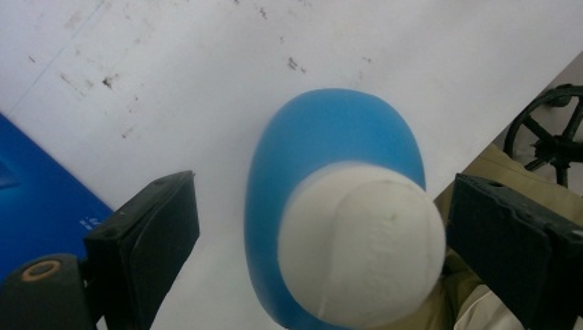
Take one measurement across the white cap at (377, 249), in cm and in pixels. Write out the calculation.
Actual size: about 2.8 cm
Endpoints: (281, 229), (441, 263)
Apparent size = sqrt((441 - 281)^2 + (263 - 229)^2) = 164 px
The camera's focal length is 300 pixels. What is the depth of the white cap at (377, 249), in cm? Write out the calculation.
Depth = focal length * actual size / apparent size = 300 * 2.8 / 164 = 5.1 cm
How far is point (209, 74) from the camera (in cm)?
23.2
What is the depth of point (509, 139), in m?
0.79
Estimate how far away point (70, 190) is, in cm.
22.1
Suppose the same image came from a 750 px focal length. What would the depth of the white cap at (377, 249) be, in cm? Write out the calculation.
Depth = focal length * actual size / apparent size = 750 * 2.8 / 164 = 12.8 cm
